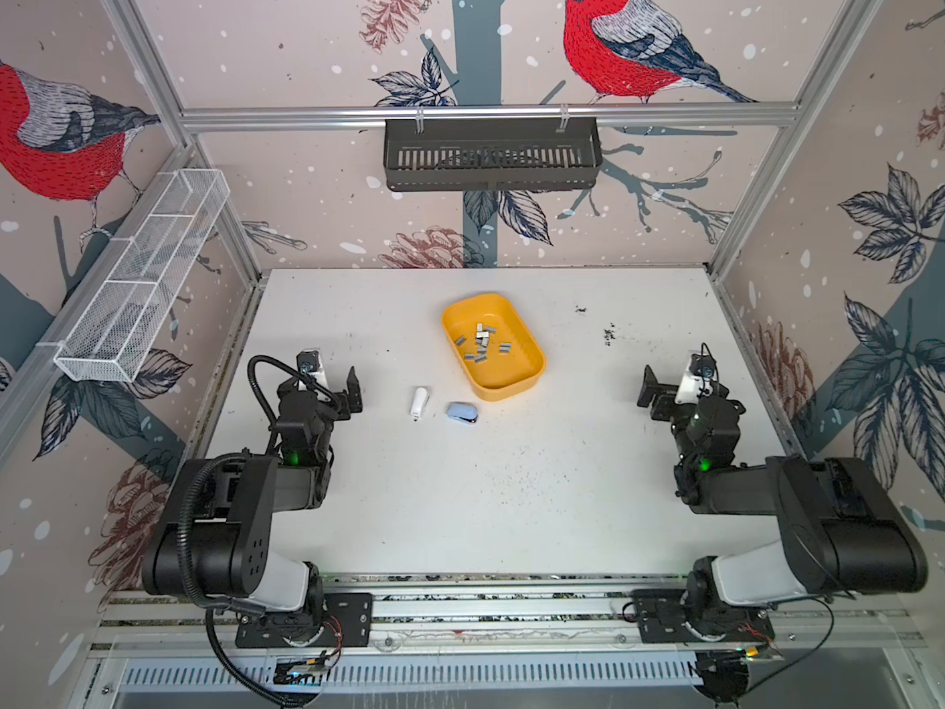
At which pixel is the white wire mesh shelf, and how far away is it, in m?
(112, 335), 0.719 m
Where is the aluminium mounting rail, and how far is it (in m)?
(551, 631), 0.743 m
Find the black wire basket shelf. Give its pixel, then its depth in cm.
(438, 158), 108.0 cm
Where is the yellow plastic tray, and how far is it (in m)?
(498, 354), 1.072 m
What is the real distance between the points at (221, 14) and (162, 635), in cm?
100.9
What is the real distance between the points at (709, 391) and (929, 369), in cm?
28.1
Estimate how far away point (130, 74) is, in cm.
84.9
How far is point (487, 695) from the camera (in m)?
0.69
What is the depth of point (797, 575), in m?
0.47
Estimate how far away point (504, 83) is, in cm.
93.1
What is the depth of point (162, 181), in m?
0.89
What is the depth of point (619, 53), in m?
0.89
